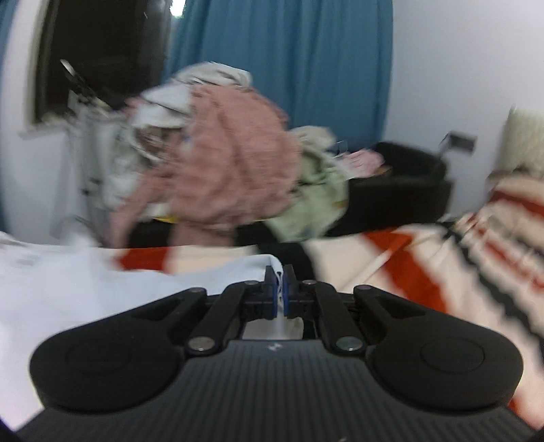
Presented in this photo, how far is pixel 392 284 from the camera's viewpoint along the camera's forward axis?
324 millimetres

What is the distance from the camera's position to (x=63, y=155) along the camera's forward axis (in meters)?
1.059

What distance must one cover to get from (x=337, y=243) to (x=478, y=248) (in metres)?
0.348

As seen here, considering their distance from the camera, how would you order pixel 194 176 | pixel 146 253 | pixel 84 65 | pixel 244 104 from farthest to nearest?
pixel 84 65, pixel 244 104, pixel 194 176, pixel 146 253

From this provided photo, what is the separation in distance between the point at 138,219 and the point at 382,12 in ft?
6.447

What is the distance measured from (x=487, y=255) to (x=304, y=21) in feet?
4.842

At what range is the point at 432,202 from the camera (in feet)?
3.388

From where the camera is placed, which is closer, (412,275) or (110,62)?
(412,275)

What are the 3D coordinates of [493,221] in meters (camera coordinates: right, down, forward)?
(0.682, 0.032, 0.573)

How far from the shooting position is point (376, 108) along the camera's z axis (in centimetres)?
157.5

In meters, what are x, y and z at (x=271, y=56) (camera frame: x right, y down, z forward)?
(-0.030, -0.887, 1.259)

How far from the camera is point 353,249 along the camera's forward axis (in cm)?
38.9

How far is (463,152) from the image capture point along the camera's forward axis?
3.440 feet

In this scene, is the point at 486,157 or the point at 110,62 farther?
the point at 110,62

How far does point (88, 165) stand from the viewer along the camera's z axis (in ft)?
3.049

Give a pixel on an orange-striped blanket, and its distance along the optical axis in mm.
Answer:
(391, 252), 372 mm

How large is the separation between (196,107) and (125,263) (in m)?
0.668

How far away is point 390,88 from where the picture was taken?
4.971ft
